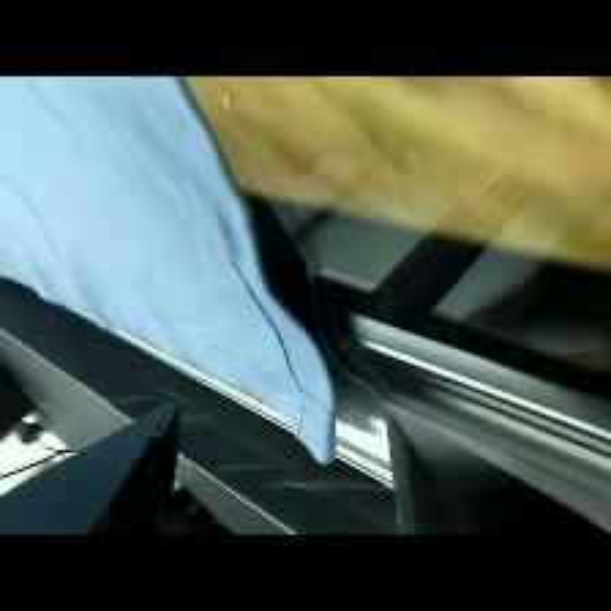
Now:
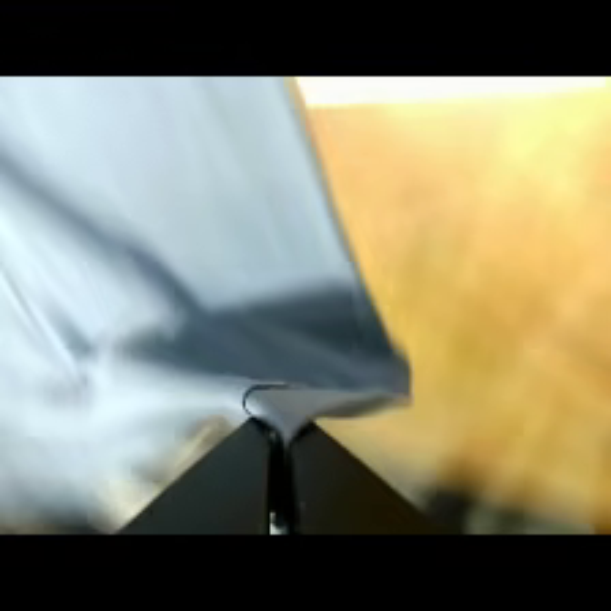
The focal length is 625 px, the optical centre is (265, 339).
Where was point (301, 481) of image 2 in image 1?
on the gripper
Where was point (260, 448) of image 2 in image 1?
on the gripper
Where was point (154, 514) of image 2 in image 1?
on the gripper
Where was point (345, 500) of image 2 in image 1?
on the gripper
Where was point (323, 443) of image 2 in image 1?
on the gripper
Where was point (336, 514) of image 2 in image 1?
on the gripper
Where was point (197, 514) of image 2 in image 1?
on the gripper
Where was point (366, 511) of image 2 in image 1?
on the gripper
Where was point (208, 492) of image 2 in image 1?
on the gripper
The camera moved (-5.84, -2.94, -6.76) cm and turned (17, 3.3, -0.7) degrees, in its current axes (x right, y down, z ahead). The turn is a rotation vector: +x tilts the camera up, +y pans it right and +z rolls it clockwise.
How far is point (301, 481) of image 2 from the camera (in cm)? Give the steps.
Same point in image 1: it moves with the camera, so can't triangulate
Depth ~ 12.1 cm
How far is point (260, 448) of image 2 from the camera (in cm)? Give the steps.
Same point in image 1: it moves with the camera, so can't triangulate
Depth ~ 13.4 cm
